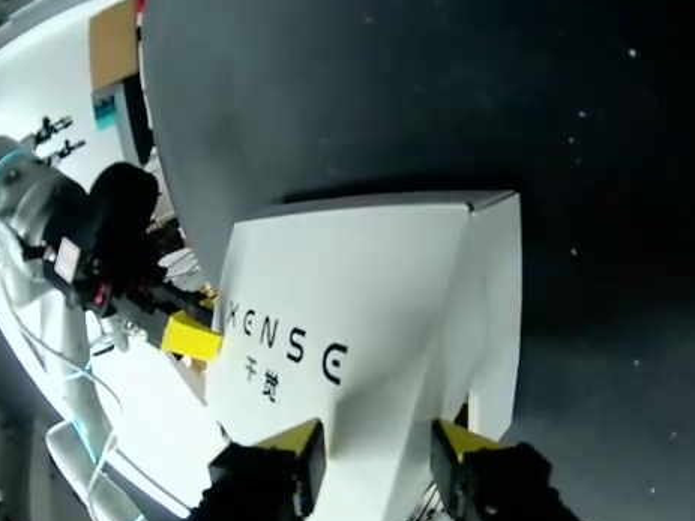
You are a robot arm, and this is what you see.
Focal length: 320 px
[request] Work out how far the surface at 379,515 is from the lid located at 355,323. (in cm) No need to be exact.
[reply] They're about 8 cm apart.
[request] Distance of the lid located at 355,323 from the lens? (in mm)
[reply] Around 120 mm.
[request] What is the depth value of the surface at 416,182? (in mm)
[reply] Roughly 148 mm from the viewpoint.
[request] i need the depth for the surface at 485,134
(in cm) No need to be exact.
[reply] I'd estimate 11 cm.
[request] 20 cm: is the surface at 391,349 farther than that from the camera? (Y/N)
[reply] N
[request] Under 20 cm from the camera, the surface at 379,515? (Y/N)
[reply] Y
